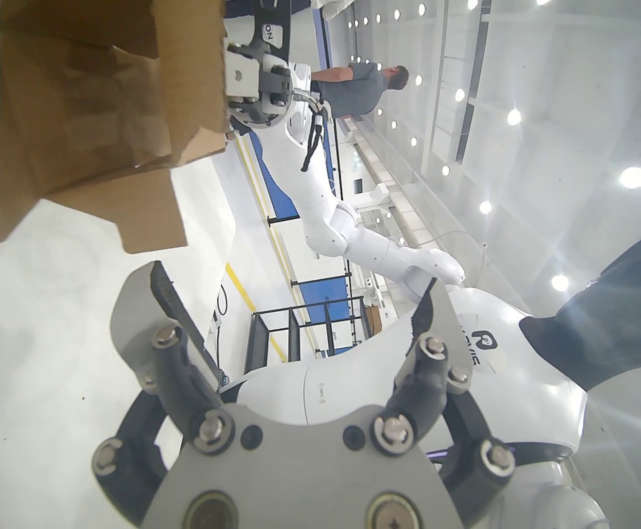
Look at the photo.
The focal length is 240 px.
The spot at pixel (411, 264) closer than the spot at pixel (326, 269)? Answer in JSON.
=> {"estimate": true}
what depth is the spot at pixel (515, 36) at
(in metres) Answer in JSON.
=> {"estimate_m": 2.40}
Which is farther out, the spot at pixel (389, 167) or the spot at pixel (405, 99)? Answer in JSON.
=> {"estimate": "spot at pixel (389, 167)"}
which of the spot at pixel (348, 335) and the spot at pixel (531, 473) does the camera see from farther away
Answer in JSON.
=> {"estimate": "spot at pixel (348, 335)"}
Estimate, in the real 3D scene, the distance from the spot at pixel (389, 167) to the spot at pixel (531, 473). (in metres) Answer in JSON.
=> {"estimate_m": 6.26}
